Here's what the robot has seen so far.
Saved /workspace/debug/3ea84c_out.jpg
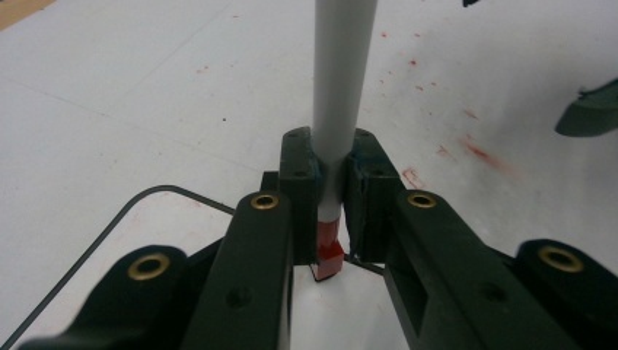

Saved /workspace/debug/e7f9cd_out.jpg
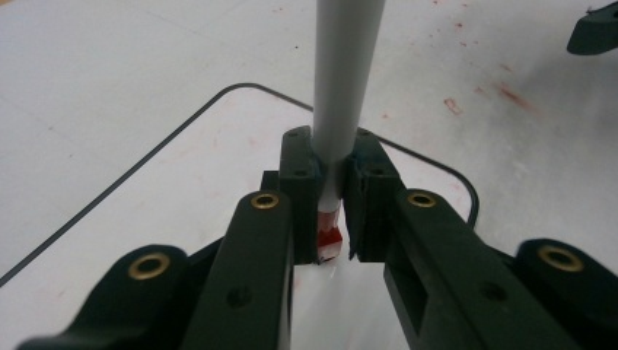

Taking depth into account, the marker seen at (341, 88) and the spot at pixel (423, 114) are 139mm apart.
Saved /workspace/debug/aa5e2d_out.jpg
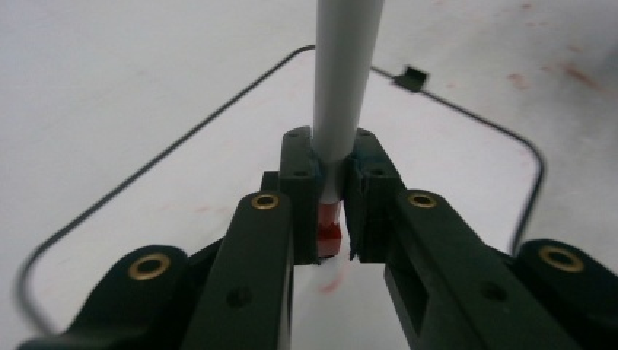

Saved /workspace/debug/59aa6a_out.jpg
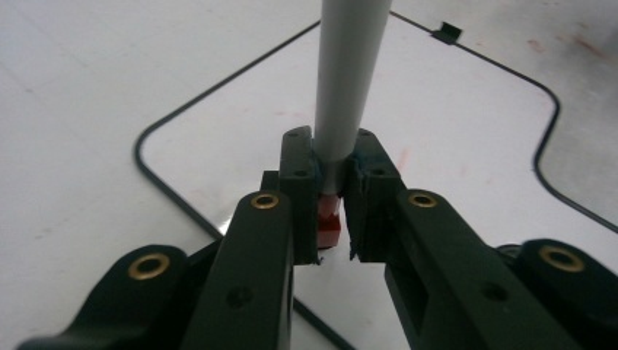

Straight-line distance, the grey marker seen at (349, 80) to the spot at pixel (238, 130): 97mm.
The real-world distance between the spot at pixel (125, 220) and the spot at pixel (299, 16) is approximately 180mm.
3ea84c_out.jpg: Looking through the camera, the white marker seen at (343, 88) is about 75mm away.
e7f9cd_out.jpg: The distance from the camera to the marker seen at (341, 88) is 77mm.
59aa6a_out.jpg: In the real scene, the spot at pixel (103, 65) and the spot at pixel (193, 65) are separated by 50mm, point to point.
